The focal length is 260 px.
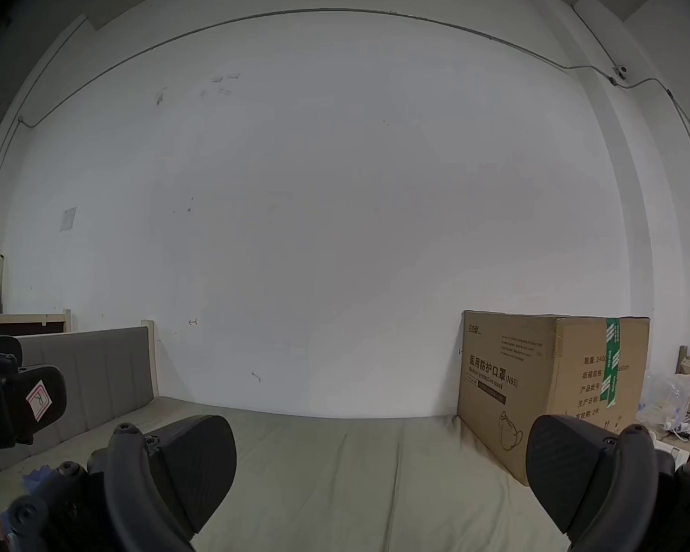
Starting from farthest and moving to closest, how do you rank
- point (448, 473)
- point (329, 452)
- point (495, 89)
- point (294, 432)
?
point (495, 89) → point (294, 432) → point (329, 452) → point (448, 473)

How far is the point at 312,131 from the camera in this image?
1.20 metres

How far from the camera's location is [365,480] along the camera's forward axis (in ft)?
1.90

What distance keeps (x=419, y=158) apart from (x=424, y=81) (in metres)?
0.58

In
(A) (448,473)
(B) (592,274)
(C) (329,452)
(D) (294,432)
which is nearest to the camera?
(A) (448,473)

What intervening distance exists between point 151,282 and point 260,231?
66.2 centimetres

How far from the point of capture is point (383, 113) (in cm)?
120.5

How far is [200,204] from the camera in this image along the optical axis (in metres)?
1.18

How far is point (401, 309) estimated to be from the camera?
1.10 metres

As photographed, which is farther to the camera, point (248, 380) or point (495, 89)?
point (495, 89)

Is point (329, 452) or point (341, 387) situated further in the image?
point (341, 387)

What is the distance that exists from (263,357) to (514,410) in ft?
3.29

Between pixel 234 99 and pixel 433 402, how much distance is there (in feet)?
6.40

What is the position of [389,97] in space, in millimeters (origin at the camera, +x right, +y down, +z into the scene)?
(213, -979, 1215)

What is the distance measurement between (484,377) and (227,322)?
110.9cm

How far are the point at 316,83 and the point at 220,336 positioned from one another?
141.8 cm

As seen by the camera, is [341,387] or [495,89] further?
[495,89]

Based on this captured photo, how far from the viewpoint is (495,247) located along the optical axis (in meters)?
1.12

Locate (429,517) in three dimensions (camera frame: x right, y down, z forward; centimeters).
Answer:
(17.7, 55.6, 40.7)

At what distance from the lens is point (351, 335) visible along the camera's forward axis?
3.597 ft

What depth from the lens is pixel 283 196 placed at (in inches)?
46.04

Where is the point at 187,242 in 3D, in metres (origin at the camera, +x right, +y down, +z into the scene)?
(-0.786, -0.176, 1.159)

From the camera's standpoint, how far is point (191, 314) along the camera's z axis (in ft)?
3.68
